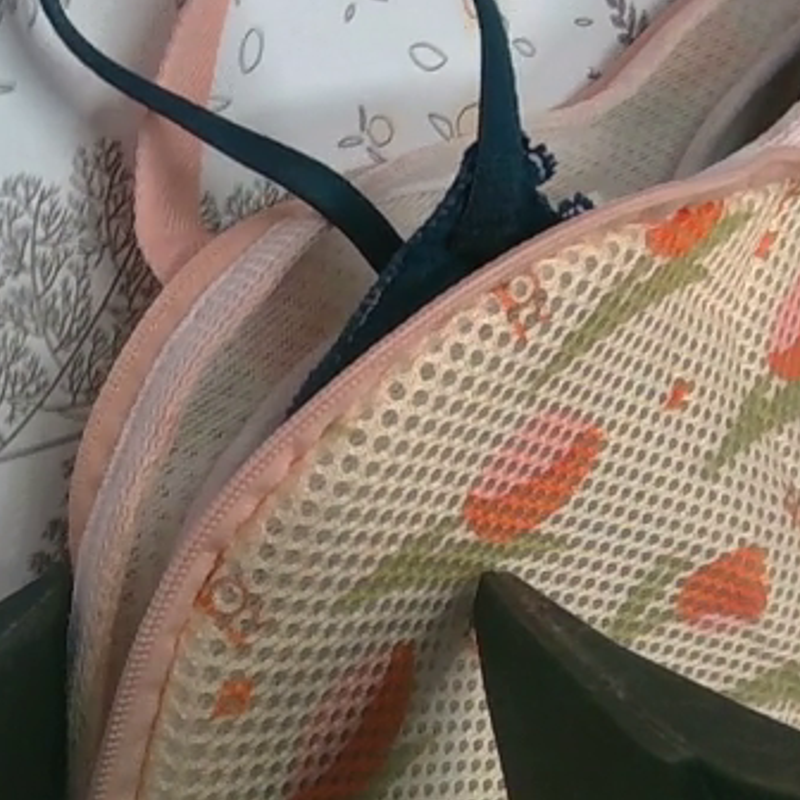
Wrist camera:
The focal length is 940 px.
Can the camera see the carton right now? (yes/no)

no

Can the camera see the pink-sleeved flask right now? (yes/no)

no

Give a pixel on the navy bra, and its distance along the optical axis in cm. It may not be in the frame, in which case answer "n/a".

(467, 217), 13.2 cm

